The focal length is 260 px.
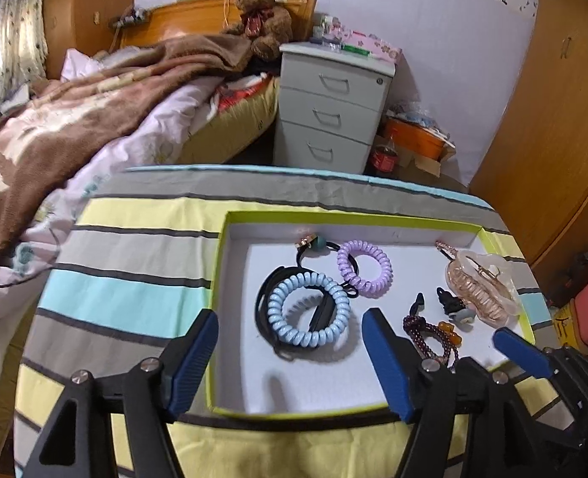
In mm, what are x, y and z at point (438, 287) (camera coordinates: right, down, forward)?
(132, 44, 206)

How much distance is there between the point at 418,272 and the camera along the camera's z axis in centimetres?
22.6

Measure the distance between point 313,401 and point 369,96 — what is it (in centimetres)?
88.7

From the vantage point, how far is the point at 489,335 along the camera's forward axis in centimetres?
18.6

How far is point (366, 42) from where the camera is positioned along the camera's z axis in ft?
2.76

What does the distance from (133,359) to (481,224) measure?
1.398 ft

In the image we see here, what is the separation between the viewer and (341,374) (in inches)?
6.21

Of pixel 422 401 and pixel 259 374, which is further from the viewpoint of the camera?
pixel 259 374

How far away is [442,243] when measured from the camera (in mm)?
247

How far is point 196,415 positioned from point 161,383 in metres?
0.09

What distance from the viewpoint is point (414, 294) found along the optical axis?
0.21 metres

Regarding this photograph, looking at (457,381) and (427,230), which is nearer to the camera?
(457,381)

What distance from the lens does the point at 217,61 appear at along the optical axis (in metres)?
0.71

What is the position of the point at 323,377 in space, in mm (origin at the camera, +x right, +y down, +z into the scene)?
(20, 92, 155)

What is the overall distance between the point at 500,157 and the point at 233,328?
130.7 cm

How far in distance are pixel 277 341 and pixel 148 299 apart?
10.6 cm

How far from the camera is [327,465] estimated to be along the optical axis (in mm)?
115

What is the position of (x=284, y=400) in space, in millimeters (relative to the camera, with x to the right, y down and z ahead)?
(-5, 102, 142)

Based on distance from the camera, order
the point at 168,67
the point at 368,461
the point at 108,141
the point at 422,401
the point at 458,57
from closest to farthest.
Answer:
the point at 422,401
the point at 368,461
the point at 108,141
the point at 168,67
the point at 458,57

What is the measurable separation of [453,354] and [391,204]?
182 millimetres

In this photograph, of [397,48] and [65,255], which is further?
[397,48]

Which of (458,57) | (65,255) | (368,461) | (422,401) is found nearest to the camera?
(422,401)

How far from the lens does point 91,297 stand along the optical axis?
0.17m
